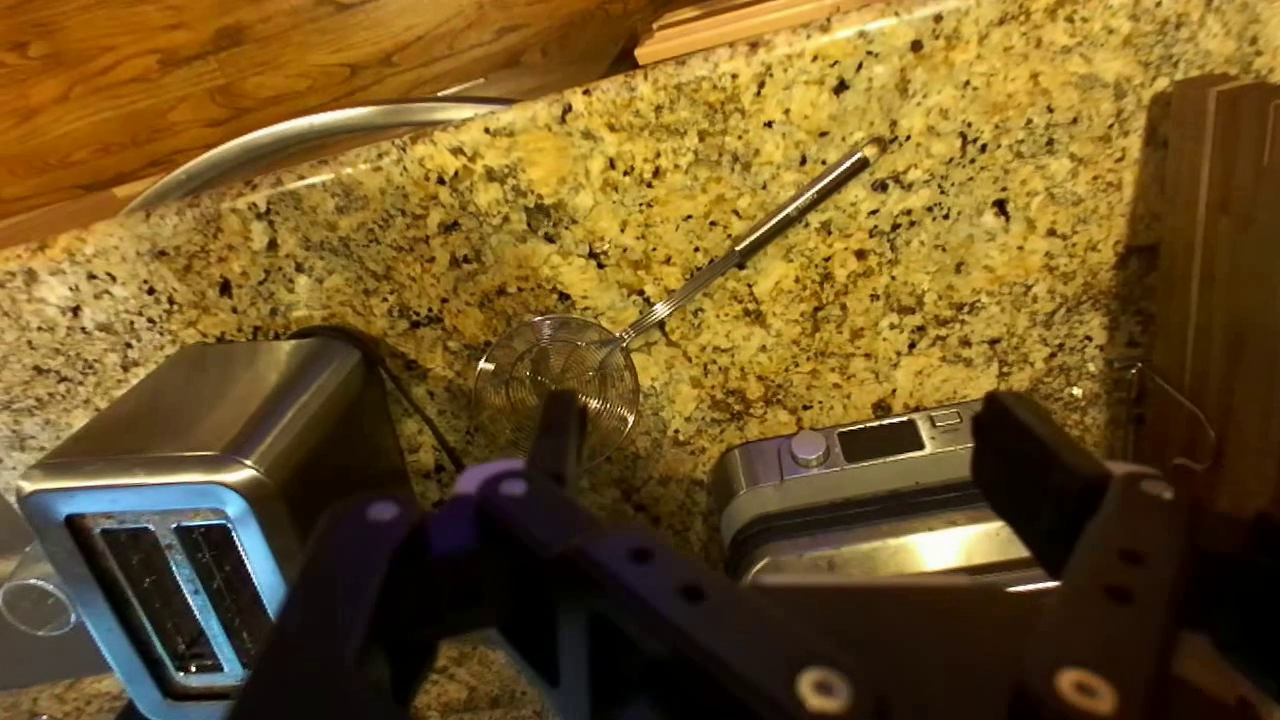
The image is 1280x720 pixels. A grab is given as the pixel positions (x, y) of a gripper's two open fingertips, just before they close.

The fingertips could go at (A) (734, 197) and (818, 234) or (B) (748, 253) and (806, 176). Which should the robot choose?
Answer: A

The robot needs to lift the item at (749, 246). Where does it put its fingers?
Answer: [[721, 232], [748, 265]]

